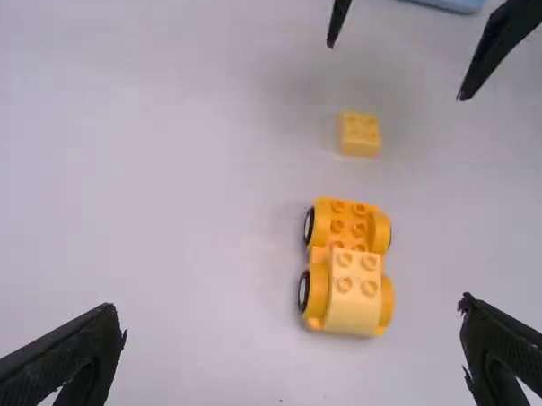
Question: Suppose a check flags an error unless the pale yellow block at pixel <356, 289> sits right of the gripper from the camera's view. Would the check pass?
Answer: yes

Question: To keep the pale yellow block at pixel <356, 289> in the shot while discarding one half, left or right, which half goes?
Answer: left

